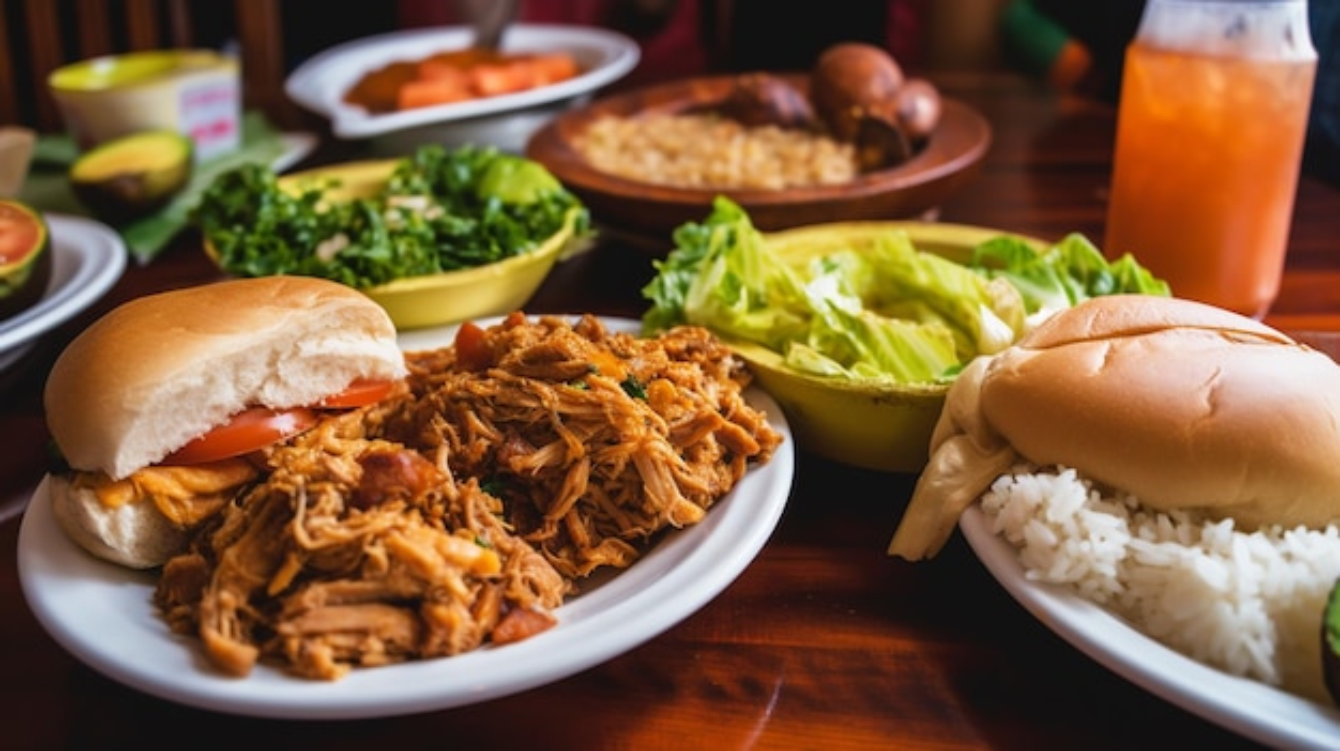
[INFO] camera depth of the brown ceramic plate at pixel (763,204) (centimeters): 79.0
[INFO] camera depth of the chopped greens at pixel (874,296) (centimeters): 71.7
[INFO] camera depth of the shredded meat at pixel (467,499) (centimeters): 54.9
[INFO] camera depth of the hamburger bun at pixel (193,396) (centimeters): 56.2
